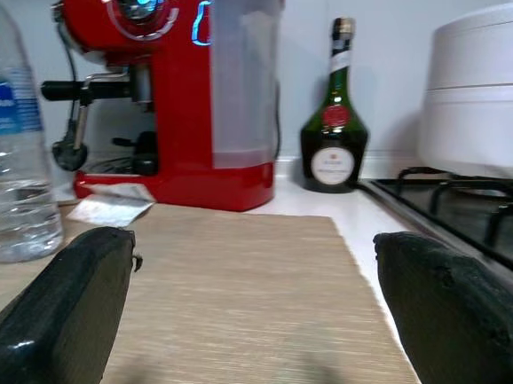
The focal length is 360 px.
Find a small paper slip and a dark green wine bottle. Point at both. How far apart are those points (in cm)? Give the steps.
Small paper slip: at (115, 205), depth ≈ 39.6 cm
Dark green wine bottle: at (334, 136), depth ≈ 48.8 cm
Difference in the image plane ≈ 28.2 cm
Depth difference = 48.8 − 39.6 = 9.2 cm
Total distance = √(difference in the image plane² + depth difference²) = √(28.2² + 9.2²) = 29.7 cm
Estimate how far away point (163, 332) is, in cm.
18.9
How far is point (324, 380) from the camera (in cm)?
15.3
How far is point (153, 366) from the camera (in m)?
0.163
